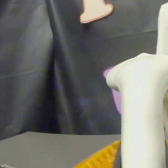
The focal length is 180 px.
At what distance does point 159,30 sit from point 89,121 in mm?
562

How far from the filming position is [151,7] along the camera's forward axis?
63.5cm

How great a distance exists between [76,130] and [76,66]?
31.5 cm

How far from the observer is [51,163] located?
401 mm

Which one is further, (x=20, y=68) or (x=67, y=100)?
(x=67, y=100)

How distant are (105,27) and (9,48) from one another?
41.5cm

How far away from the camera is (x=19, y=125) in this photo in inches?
26.08

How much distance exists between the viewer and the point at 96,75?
0.757 m

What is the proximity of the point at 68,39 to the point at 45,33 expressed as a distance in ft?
0.367

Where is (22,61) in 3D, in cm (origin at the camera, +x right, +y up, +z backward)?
(-25.4, 9.5, -71.2)

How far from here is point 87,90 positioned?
0.780 metres

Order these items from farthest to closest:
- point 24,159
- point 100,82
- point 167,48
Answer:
point 100,82, point 24,159, point 167,48

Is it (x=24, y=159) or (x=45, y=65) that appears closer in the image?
(x=24, y=159)

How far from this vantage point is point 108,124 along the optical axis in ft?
2.461

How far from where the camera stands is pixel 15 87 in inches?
26.86

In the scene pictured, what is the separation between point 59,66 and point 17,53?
0.646 feet

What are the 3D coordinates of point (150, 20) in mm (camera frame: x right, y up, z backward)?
(250, 288, -641)

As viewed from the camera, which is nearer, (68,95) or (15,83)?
(15,83)

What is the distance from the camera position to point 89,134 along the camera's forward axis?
0.790 m

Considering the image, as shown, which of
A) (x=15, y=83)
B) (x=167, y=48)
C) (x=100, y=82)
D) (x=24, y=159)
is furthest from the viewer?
(x=100, y=82)

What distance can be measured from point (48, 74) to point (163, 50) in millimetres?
523

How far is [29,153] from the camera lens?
1.542ft

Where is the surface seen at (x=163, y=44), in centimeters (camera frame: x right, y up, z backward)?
(15.9, 9.4, -33.6)
